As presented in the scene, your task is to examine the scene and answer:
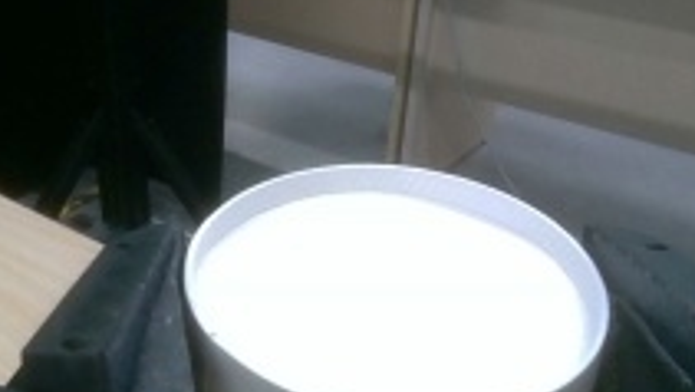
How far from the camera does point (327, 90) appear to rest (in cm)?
251.6

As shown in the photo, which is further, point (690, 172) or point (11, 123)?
point (690, 172)

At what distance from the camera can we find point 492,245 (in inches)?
4.07

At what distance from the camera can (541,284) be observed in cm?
9.4

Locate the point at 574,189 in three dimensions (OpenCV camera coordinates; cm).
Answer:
(64.4, -1.7, 207.3)

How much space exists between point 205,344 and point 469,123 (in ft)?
6.270

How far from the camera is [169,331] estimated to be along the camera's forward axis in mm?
80

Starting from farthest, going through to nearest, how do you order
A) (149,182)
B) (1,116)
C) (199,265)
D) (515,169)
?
(515,169)
(149,182)
(1,116)
(199,265)

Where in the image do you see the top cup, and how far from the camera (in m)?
(393, 324), 0.085 m

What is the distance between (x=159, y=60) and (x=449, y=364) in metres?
1.477

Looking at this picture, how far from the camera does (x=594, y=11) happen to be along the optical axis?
4.814ft

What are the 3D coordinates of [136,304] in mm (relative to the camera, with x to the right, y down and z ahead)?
(-23, 12, 76)

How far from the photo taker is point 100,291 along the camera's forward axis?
0.078m

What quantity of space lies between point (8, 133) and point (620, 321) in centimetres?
150.6

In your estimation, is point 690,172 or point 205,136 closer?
point 205,136

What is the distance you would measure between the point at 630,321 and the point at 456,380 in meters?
0.025

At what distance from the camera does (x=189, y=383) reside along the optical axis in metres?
0.074

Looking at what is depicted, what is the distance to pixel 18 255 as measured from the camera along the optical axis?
40.7cm
